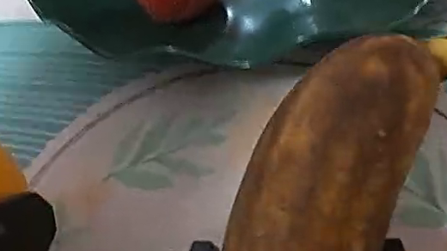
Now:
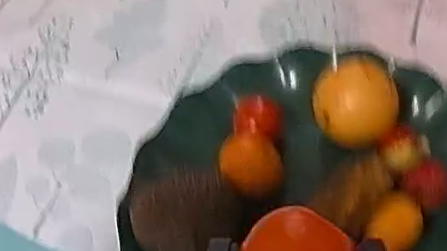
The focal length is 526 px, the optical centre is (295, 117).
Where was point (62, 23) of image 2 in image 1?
out of view
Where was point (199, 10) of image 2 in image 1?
out of view
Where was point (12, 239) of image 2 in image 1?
out of view
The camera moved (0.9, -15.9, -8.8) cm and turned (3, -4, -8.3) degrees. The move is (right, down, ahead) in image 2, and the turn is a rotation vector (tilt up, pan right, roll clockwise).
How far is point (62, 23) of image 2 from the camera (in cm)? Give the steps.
Match in image 1: out of view, so can't triangulate
Depth ~ 47.7 cm
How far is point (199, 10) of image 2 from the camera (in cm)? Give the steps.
Match in image 1: out of view, so can't triangulate
Depth ~ 45.5 cm
